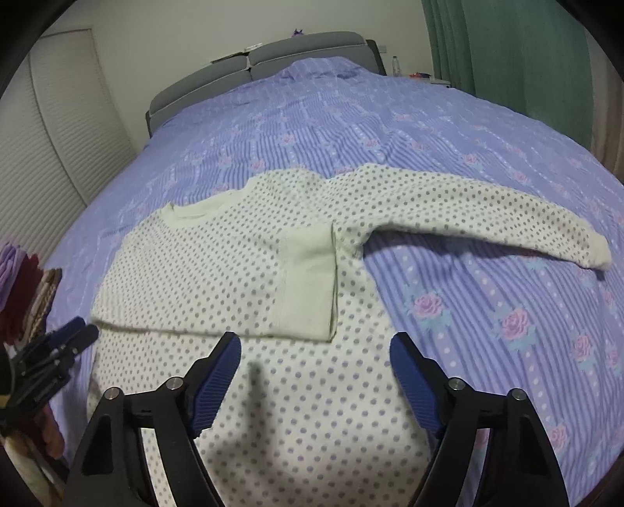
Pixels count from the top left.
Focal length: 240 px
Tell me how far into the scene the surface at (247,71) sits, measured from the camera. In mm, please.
1228 mm
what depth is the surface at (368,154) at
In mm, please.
254 mm
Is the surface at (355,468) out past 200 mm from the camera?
No
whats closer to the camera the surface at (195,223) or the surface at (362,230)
The surface at (362,230)
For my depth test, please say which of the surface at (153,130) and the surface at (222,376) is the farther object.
The surface at (153,130)
